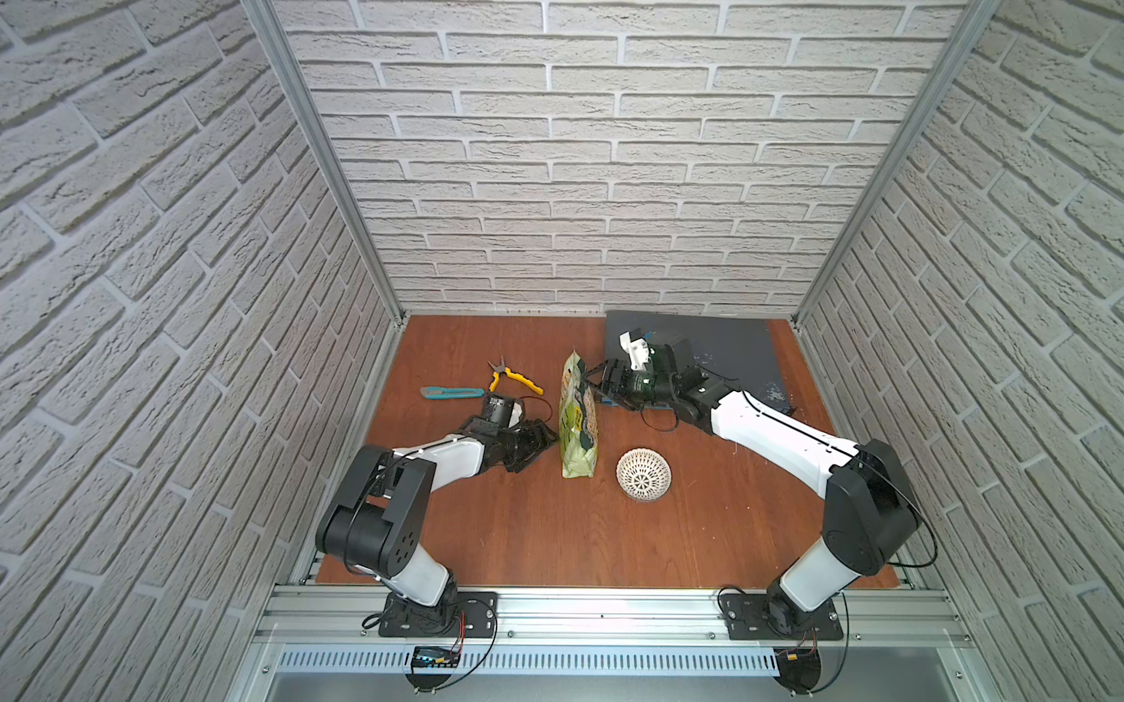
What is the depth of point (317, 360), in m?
0.893
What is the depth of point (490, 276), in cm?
117.4
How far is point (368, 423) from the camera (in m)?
1.024
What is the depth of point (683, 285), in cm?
120.0
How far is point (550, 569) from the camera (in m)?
0.807
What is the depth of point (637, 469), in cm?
91.6
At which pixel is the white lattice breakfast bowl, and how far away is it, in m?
(643, 474), 0.915 m
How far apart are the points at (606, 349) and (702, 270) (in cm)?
34.8
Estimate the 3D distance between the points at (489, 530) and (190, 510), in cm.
46.7
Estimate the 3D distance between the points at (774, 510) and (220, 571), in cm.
98.9
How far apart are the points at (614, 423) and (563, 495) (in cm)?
20.9
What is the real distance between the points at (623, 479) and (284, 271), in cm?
77.5
